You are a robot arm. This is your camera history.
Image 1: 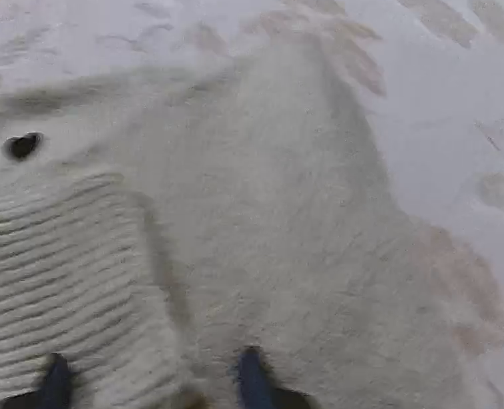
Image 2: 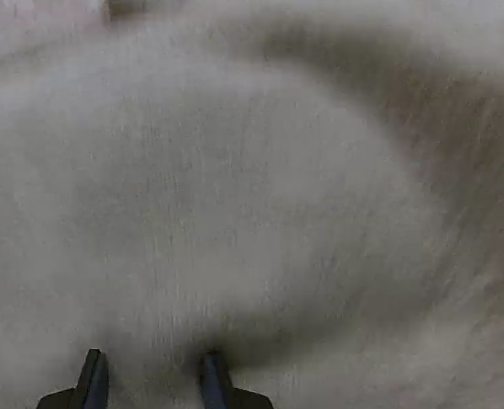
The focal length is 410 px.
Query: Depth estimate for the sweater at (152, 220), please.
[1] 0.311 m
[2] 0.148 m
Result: [2]
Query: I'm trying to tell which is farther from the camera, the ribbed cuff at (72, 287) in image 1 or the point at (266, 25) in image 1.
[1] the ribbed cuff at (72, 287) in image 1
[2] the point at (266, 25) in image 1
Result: [2]
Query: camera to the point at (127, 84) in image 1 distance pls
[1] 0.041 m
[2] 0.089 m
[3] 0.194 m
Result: [3]
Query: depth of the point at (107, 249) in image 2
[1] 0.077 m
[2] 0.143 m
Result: [2]
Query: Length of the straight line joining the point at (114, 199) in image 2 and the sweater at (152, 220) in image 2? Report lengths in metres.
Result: 0.018 m.
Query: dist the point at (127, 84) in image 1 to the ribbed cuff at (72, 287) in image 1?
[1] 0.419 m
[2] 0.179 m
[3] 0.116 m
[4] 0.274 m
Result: [3]
